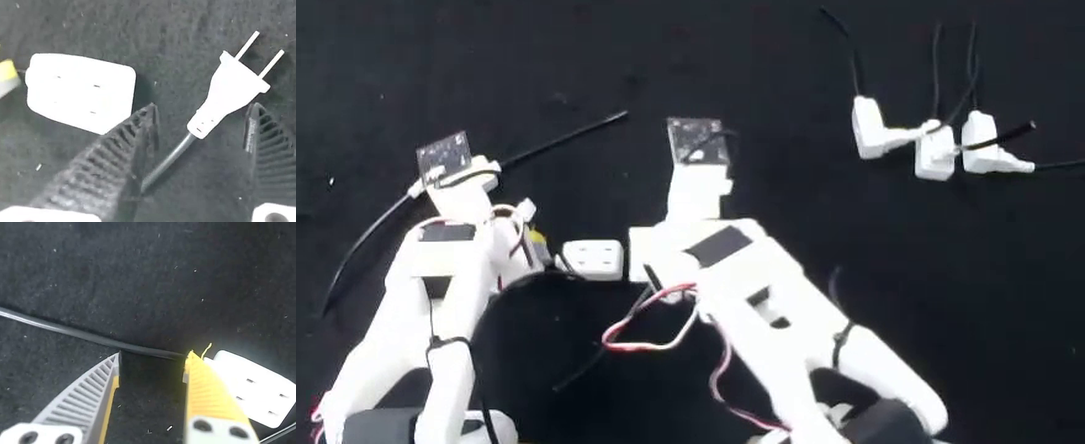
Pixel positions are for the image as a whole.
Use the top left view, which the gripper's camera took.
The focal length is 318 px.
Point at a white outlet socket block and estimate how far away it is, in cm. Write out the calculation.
Position in the image: (79, 91)
Edges: (71, 125), (85, 57)
Size in the image = sqrt((85 - 71)**2 + (125 - 57)**2) = 69 px
Actual size ~ 3.2 cm
Depth = focal length * actual size / size in the image = 318 * 3.2 / 69 = 14.7 cm
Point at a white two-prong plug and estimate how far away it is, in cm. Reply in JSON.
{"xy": [234, 88], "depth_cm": 13.9}
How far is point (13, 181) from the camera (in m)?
0.181
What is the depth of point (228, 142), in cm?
14.8
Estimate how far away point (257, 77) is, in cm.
13.6
